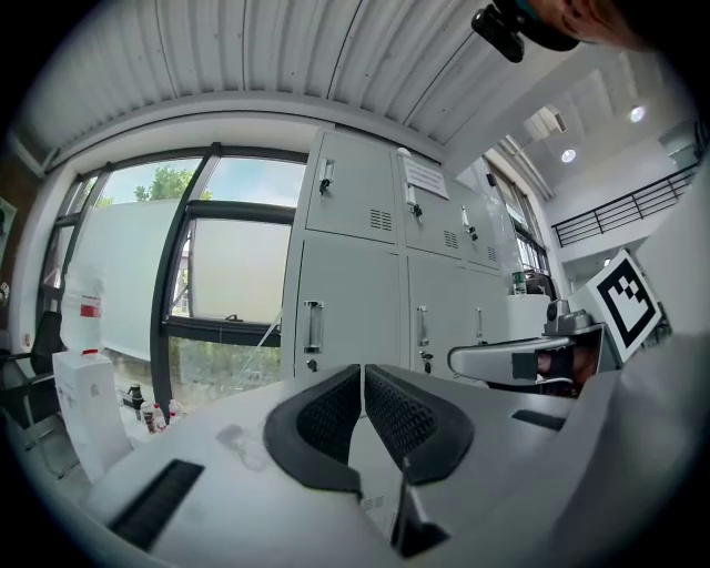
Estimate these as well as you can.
Question: What depth does the camera see the surface at 484,200 at?
[A] 37.1 cm [B] 18.2 cm [C] 153.7 cm [D] 75.5 cm
Answer: [D]

Question: Tell me the distance from the viewpoint to the surface at 283,161.
[A] 122.8 cm [B] 262.3 cm [C] 1197.6 cm [D] 560.5 cm
Answer: [A]

Question: I need to know which of the surface at 283,337 and the surface at 486,203 is farther from the camera.
[A] the surface at 283,337 [B] the surface at 486,203
Answer: [B]

Question: Which is closer to the camera if you compare the surface at 286,171 and the surface at 435,393?
[A] the surface at 435,393 [B] the surface at 286,171
Answer: [A]

Question: camera to the surface at 327,422 distance pls
[A] 6.3 cm [B] 11.4 cm
Answer: [A]

Question: How far is the surface at 327,422 away from the surface at 283,161?
[A] 107.0 cm [B] 176.2 cm [C] 290.4 cm [D] 478.4 cm
Answer: [B]

